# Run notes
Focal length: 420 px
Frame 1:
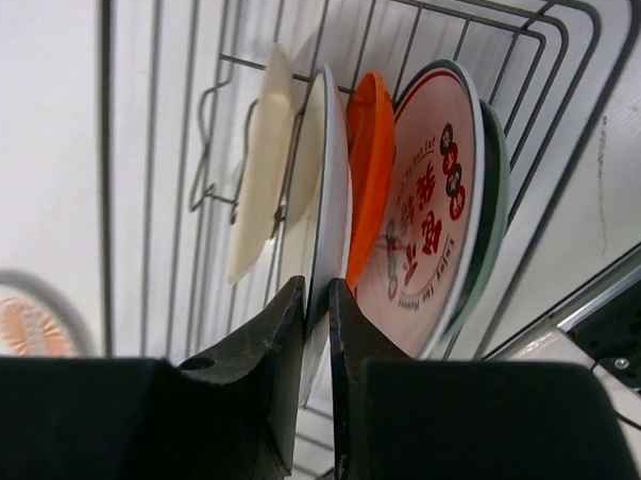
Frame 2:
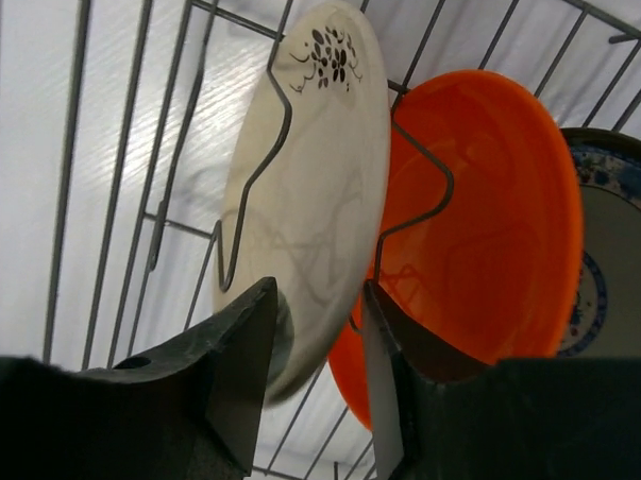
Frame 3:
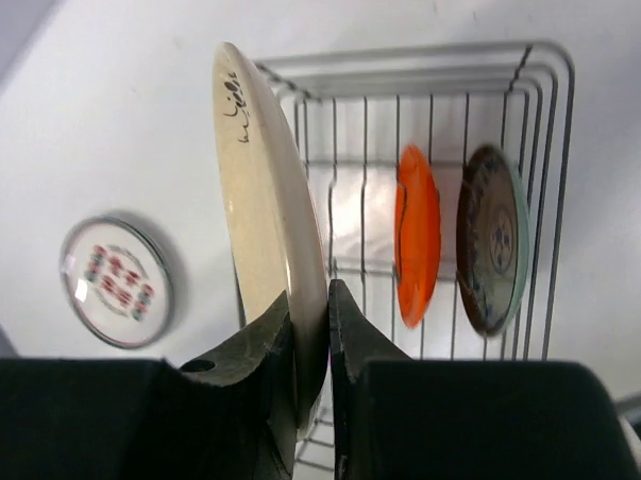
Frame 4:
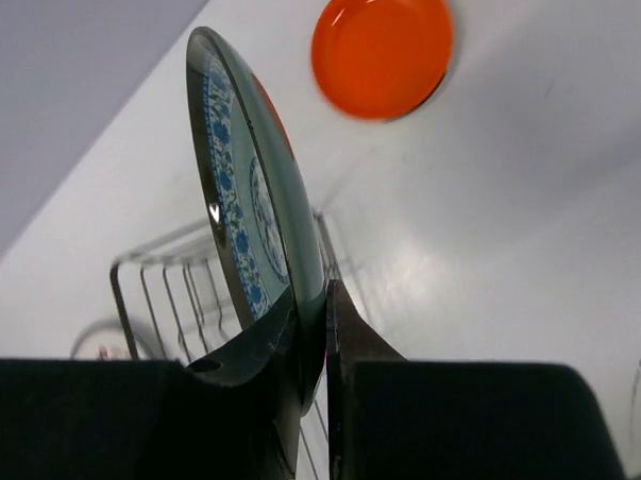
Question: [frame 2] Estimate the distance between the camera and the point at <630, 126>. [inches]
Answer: 8.6

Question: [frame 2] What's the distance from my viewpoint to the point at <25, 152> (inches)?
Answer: 9.4

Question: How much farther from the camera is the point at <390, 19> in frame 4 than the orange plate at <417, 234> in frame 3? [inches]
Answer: 4.4

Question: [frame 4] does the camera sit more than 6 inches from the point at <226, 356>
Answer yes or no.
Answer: no

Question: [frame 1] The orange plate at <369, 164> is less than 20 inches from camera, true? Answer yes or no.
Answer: yes

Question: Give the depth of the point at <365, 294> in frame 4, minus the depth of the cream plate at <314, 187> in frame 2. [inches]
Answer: 12.3

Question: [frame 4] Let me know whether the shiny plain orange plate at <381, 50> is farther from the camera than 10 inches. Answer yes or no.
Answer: yes

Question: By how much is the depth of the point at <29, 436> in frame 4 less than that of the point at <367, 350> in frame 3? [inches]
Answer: 2.1

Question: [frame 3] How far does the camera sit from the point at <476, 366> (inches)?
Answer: 1.3

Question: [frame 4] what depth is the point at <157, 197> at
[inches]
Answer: 22.8

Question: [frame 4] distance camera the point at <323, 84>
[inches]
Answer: 18.1

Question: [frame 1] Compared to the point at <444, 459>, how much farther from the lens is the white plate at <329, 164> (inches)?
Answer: 4.5

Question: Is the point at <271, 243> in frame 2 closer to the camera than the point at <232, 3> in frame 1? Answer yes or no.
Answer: yes

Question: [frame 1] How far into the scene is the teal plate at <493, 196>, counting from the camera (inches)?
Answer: 5.6

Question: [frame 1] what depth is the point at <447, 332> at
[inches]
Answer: 6.0

